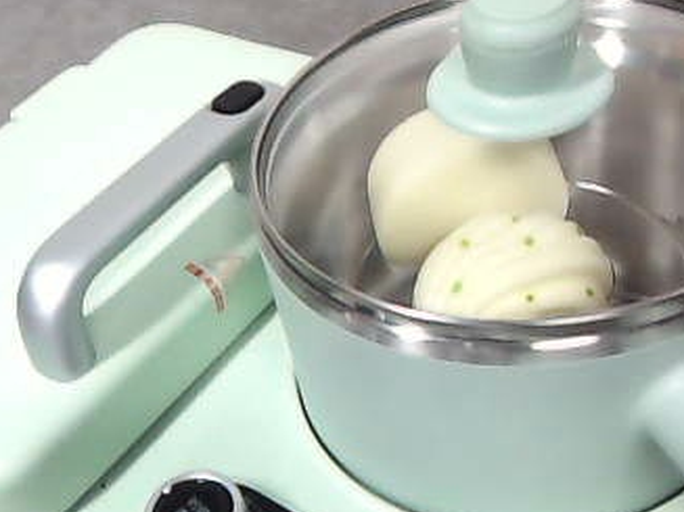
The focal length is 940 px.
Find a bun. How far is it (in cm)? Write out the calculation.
Pixel: (494, 228)
Edge pixels: (421, 264), (611, 264)
Size in pixels = 611 - 421 = 190 px
Real size: about 5.6 cm
Depth = focal length * real size / size in pixels = 940 * 5.6 / 190 = 27.7 cm
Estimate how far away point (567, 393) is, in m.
0.238
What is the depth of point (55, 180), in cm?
40.6
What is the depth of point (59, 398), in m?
0.318
